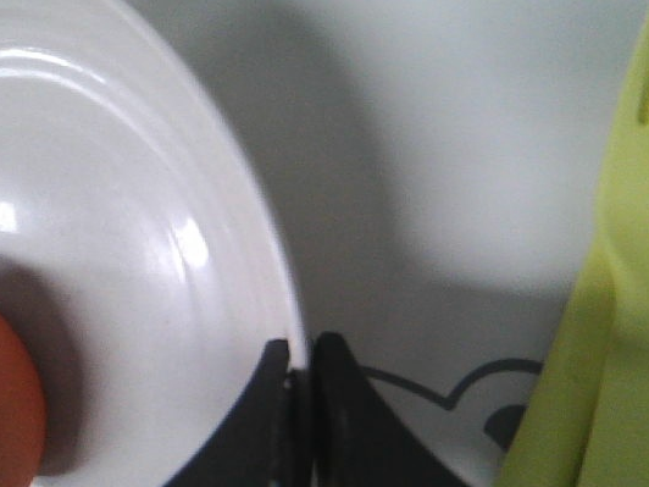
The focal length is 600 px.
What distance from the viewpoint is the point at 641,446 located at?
0.386ft

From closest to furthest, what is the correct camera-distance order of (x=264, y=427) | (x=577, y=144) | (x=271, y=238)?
1. (x=264, y=427)
2. (x=271, y=238)
3. (x=577, y=144)

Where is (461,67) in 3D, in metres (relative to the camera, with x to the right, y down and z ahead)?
(0.035, -0.044, 0.152)

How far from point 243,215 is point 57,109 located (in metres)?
0.063

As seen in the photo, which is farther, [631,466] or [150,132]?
[150,132]

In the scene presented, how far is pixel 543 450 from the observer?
0.423 ft

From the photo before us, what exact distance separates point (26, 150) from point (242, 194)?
7.2cm

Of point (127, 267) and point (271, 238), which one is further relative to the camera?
point (127, 267)

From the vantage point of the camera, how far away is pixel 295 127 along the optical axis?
0.559ft

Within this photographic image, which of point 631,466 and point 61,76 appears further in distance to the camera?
point 61,76

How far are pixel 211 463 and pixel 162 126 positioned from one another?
86 millimetres

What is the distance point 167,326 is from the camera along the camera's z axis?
5.91 inches

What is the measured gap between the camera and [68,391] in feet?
0.537

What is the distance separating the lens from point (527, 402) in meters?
0.136

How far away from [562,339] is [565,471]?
26 millimetres

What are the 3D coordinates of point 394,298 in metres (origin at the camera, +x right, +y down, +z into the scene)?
(0.018, 0.014, 0.152)

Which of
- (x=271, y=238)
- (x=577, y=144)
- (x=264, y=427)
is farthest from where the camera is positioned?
(x=577, y=144)

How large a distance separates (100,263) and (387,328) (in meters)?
0.076

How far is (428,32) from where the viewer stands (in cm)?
15.7

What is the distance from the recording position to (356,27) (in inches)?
6.53

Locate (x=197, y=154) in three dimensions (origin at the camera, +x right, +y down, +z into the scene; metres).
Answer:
(-0.029, -0.020, 0.133)

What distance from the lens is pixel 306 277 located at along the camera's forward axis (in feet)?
0.536

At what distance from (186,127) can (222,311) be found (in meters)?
0.044
